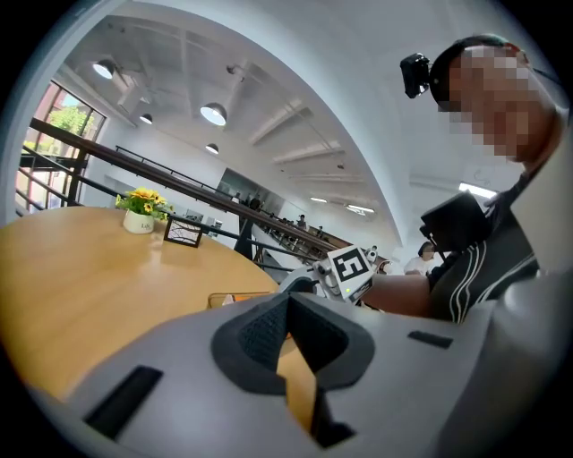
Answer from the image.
Distance of the point at x=187, y=215 from the lens? Use metres. Tell me briefly.
Answer: About 3.79 metres from the camera.
When you look at this photo, can you tell me which of the two, the point at x=295, y=160 or the point at x=172, y=210, is positioned farther away from the camera that took it? Tell me briefly.
Answer: The point at x=295, y=160.
What's the z-distance of the point at x=359, y=202 from the camera? Use metres. Tell me briefly.
Answer: I'd say 4.53 metres.
is the camera less than 2 metres away from the point at x=228, y=223
Answer: No
dist the point at x=359, y=202 to the point at x=228, y=223? Use metres. Tell me briefly.
Answer: Somewhere around 4.62 metres.
Calculate the distance from the point at x=172, y=210 to the point at x=295, y=160. Use metres. Tell me briefly.
Answer: The distance is about 4.78 metres.
